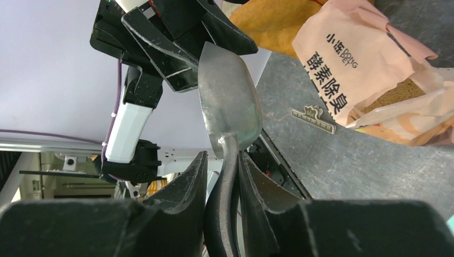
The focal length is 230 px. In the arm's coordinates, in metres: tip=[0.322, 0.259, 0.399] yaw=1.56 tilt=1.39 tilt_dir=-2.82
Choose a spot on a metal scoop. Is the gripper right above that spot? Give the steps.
Metal scoop: at (229, 99)
Spot straight below the gripper: (222, 156)
Error right in the image ≈ 0.005 m
Error up in the image ≈ 0.039 m
Image right, in the arm's axes = (cos(yaw), sin(yaw)) = (cos(1.56), sin(1.56)) = (0.011, 1.000)
Image up, in the arm's axes = (-sin(yaw), cos(yaw)) = (-1.000, 0.011)
Move = error right × image right + error up × image up = 0.005 × (0.011, 1.000) + 0.039 × (-1.000, 0.011) = (-0.039, 0.005) m
Goal = tip + move = (0.322, 0.259) + (-0.039, 0.005) = (0.283, 0.264) m
Distance to move = √((-0.039)² + 0.005²) = 0.039 m
Lined up (within 0.02 m)? 0.039 ≥ 0.02, so no
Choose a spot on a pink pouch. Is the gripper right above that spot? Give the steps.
Pink pouch: at (356, 63)
Spot straight below the gripper: (222, 156)
Error right in the image ≈ -0.006 m, ignoring height (the point only appears right of the landing spot because of the viewpoint)
Error up in the image ≈ 0.133 m
Image right, in the arm's axes = (cos(yaw), sin(yaw)) = (cos(1.56), sin(1.56)) = (0.011, 1.000)
Image up, in the arm's axes = (-sin(yaw), cos(yaw)) = (-1.000, 0.011)
Move = error right × image right + error up × image up = -0.006 × (0.011, 1.000) + 0.133 × (-1.000, 0.011) = (-0.133, -0.005) m
Goal = tip + move = (0.322, 0.259) + (-0.133, -0.005) = (0.189, 0.254) m
Distance to move = √((-0.133)² + (-0.005)²) = 0.133 m
Lined up (within 0.02 m)? 0.133 ≥ 0.02, so no
